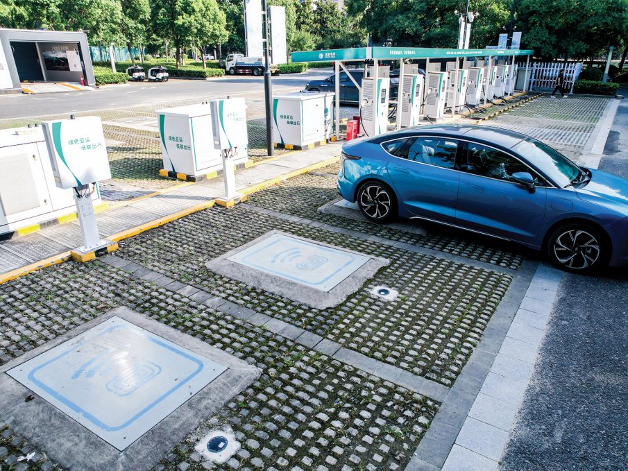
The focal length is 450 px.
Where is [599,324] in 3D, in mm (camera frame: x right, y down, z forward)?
(3201, 1005, 4998)

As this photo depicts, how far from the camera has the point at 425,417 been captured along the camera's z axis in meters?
3.75

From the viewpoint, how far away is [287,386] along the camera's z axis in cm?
409

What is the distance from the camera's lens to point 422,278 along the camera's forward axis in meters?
5.94

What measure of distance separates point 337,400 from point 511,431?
1429 mm

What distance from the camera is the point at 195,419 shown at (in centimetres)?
372

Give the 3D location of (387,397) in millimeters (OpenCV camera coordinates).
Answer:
(643, 1416, 3946)

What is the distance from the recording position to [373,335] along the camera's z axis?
477 centimetres

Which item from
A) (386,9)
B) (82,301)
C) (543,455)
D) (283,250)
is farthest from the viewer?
(386,9)

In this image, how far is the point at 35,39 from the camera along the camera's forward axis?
102 ft

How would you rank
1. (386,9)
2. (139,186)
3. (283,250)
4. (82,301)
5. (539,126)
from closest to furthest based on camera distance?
(82,301), (283,250), (139,186), (539,126), (386,9)

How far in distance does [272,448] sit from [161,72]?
40870 millimetres

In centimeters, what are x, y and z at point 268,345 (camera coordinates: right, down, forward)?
(-46, 111, 461)

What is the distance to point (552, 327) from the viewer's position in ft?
16.3

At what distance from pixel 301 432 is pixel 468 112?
1952cm

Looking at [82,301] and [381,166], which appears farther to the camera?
[381,166]

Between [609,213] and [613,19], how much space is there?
96.3 ft

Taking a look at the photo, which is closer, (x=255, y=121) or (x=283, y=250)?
(x=283, y=250)

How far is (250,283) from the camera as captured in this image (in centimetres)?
578

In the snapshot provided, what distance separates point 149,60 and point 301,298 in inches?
2403

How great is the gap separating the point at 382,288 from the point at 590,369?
2.36 meters

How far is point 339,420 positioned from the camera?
3710mm

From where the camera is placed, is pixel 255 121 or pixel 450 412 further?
pixel 255 121
